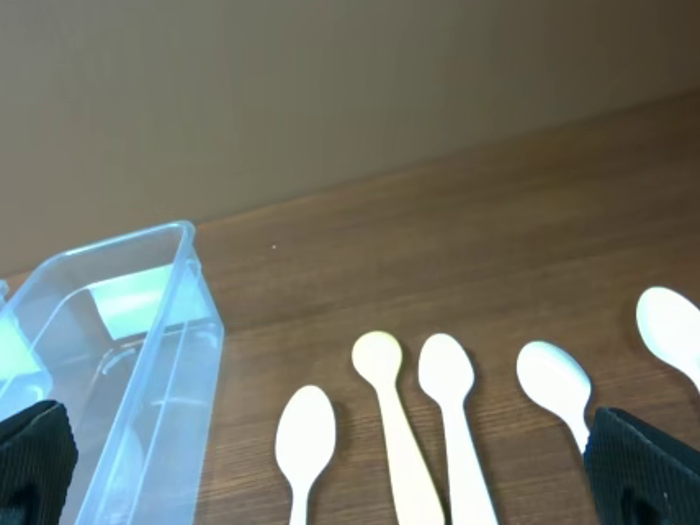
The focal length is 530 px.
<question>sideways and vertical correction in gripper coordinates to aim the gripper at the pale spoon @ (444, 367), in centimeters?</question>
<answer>7.1 centimetres to the right, 14.3 centimetres down</answer>
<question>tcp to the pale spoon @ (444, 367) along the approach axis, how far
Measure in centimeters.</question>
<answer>19.8 centimetres</answer>
